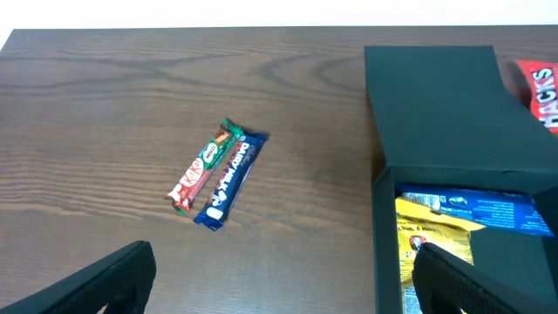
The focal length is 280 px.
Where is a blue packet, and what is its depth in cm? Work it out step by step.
Pixel: (212, 217)
Opposite edges: (206, 225), (258, 134)
Size in the image = sqrt((258 - 206)**2 + (225 - 134)**2) = 105 px
Actual size ~ 14.1 cm
Distance from the camera = focal length * actual size / size in the image = 280 * 14.1 / 105 = 37.6 cm
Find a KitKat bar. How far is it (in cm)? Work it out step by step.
Pixel: (183, 194)
Opposite edges: (174, 207), (235, 126)
Size in the image = sqrt((235 - 174)**2 + (207 - 126)**2) = 101 px
Actual size ~ 13.9 cm
Distance from the camera = focal length * actual size / size in the image = 280 * 13.9 / 101 = 38.5 cm
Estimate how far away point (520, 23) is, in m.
0.466
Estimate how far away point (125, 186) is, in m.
0.407
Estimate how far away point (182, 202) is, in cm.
37.6
